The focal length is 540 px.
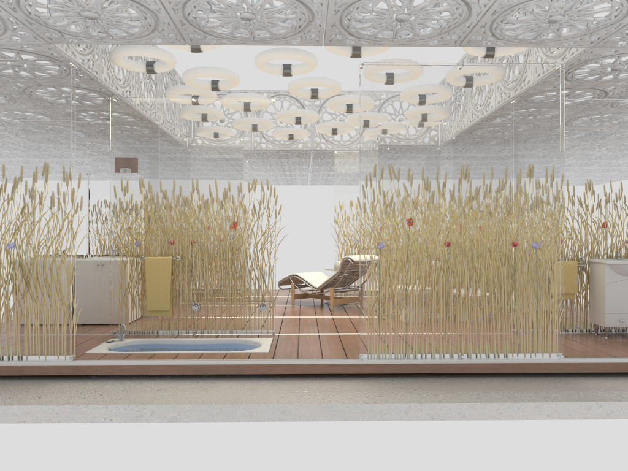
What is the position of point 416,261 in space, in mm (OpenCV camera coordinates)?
(899, 228, 4758)

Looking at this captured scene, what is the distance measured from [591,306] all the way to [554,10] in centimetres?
317

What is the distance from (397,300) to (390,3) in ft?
7.86

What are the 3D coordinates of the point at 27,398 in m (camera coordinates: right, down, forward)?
(-2.22, 1.26, 4.21)

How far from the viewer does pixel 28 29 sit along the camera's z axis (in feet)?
14.7

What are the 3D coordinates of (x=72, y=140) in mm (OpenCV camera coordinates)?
(-2123, -831, 4772)

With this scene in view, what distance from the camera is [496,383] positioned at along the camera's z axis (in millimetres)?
4622

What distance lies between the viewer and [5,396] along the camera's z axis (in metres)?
4.25

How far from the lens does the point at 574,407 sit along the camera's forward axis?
4.10 metres

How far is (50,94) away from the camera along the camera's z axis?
4696 mm

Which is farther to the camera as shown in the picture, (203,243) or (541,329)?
(203,243)

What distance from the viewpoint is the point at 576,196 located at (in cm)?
605

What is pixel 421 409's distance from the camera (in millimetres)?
4083

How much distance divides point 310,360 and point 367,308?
0.67m

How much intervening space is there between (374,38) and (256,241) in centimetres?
247

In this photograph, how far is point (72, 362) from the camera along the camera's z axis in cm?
472

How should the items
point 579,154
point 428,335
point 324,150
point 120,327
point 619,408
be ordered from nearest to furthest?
point 619,408 → point 428,335 → point 120,327 → point 579,154 → point 324,150

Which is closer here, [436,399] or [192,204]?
[436,399]

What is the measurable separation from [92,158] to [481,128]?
5014 millimetres

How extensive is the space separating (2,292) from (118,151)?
1.97m

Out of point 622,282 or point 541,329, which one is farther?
point 622,282

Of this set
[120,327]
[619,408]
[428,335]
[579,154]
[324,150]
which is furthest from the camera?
[324,150]

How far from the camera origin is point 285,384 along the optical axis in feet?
15.1
